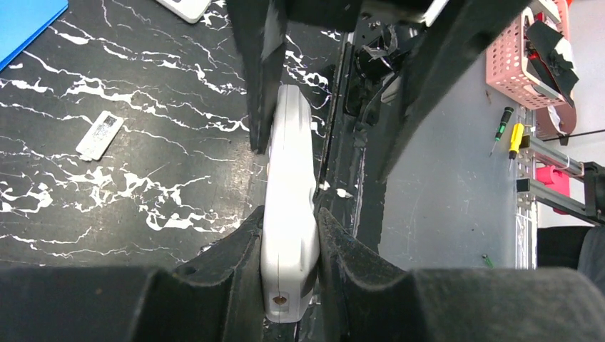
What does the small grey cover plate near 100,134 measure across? 2.6 cm
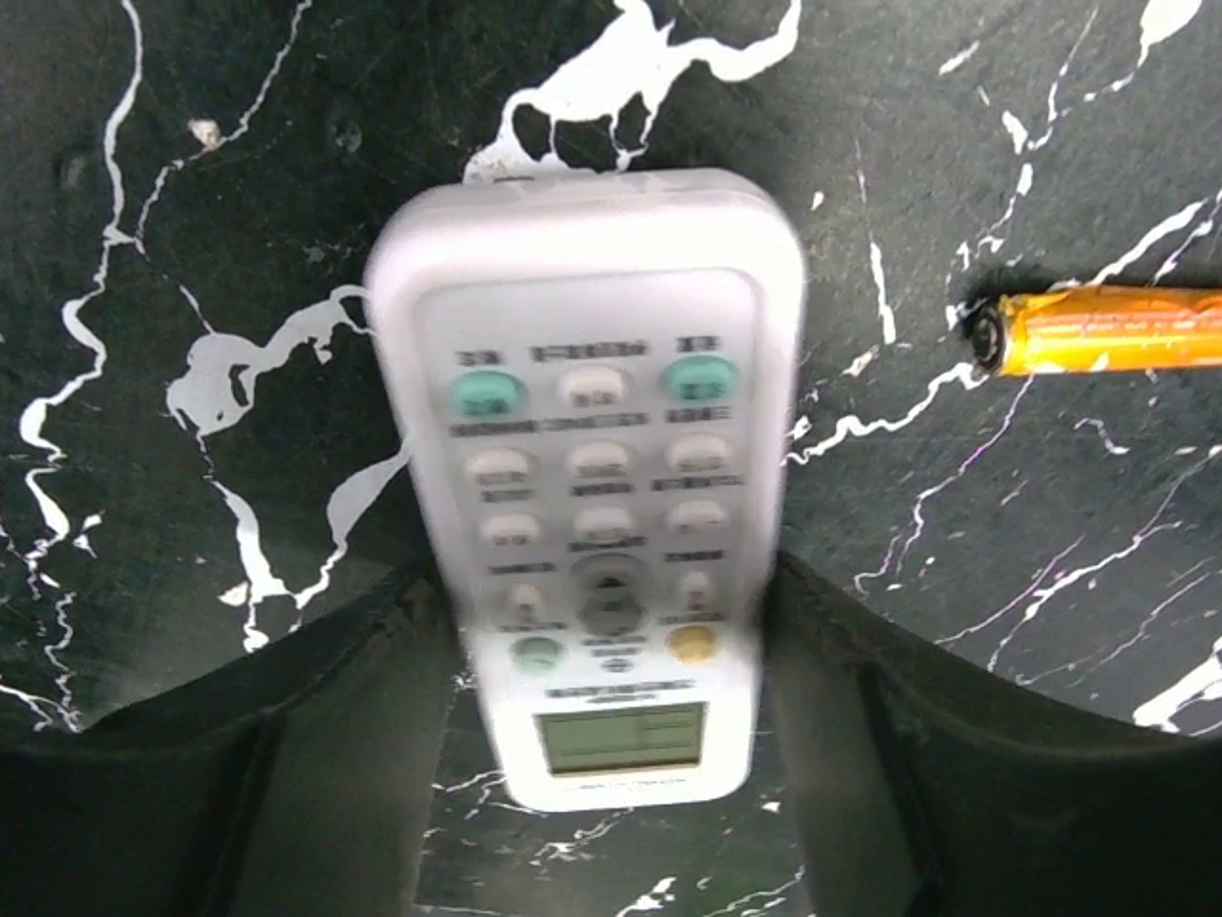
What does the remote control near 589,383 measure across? 4.9 cm
